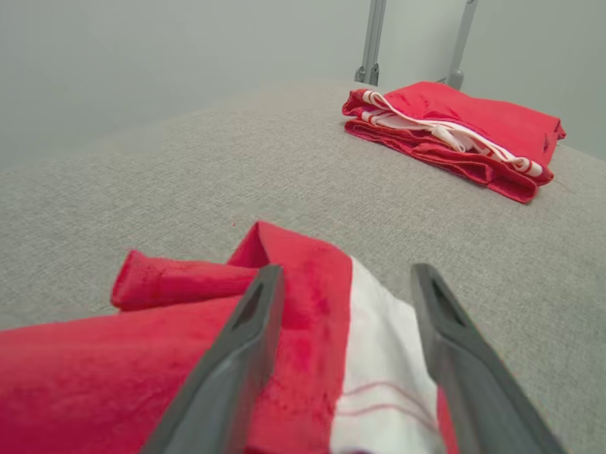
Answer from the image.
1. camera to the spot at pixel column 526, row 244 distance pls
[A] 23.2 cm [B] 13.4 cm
[A] 23.2 cm
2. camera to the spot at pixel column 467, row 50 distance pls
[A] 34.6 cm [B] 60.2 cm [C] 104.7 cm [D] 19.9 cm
[C] 104.7 cm
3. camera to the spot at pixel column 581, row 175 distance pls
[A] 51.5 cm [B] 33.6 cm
[B] 33.6 cm
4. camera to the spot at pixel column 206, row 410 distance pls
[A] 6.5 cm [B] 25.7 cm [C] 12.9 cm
[A] 6.5 cm
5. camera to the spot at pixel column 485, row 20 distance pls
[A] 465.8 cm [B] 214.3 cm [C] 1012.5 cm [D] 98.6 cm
[D] 98.6 cm
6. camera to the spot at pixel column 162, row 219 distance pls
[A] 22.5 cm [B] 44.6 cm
[A] 22.5 cm
